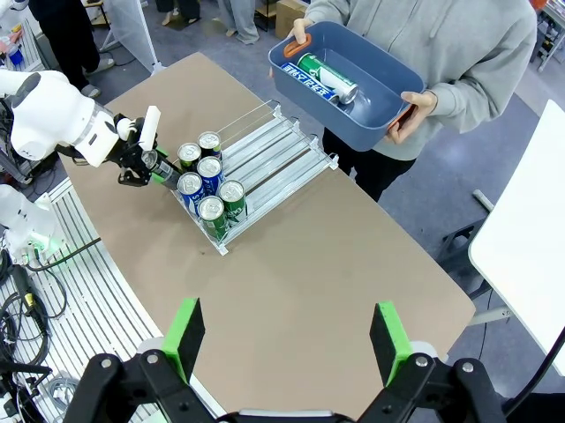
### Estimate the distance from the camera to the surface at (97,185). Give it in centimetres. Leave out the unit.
77.1

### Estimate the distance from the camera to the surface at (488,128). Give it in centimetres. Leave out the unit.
212.9

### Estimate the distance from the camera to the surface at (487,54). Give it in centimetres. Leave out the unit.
48.6

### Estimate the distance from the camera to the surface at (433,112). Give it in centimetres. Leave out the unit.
55.1

